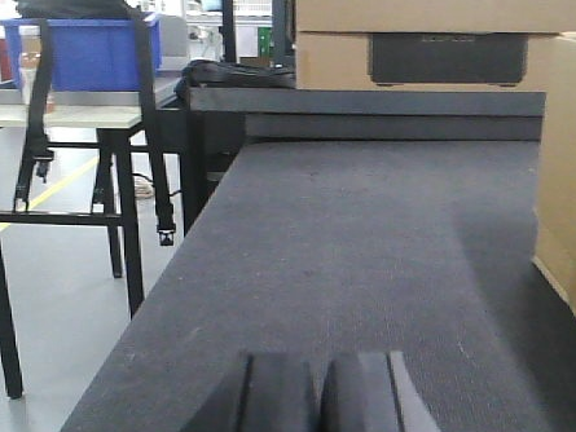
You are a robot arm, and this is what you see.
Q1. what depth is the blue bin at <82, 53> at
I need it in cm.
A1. around 158.1 cm

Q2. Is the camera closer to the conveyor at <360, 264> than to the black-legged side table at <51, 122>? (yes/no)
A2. yes

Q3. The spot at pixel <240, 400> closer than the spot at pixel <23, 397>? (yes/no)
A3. yes

